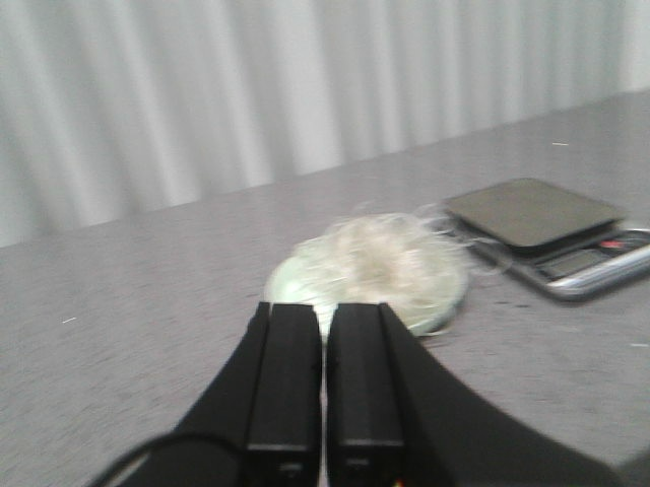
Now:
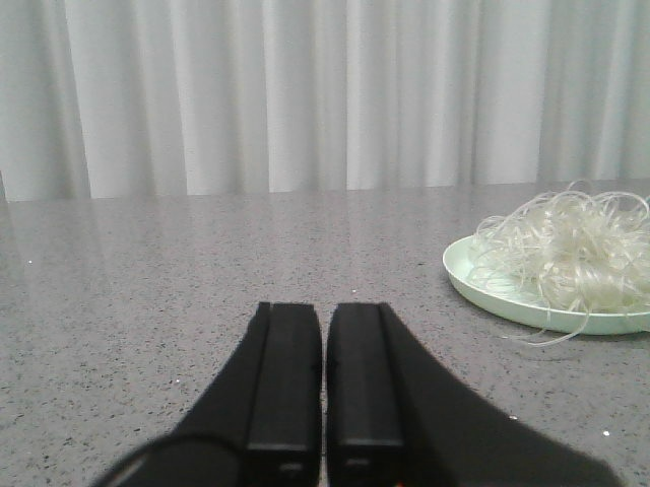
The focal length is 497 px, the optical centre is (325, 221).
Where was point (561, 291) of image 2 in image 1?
hidden
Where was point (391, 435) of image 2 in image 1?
on the gripper
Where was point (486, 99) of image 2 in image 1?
[288, 100]
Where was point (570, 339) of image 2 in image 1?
hidden
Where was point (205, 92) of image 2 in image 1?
out of view
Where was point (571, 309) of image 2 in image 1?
hidden
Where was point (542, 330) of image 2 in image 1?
hidden
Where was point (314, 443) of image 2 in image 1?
on the gripper
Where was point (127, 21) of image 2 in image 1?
out of view
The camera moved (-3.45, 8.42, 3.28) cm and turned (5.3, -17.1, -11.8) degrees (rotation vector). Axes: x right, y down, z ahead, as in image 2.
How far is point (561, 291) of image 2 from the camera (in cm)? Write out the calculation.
In image 1: hidden, so can't triangulate
Depth: about 33.9 cm
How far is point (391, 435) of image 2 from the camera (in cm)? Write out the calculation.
In image 1: it moves with the camera, so can't triangulate
Depth: about 7.6 cm
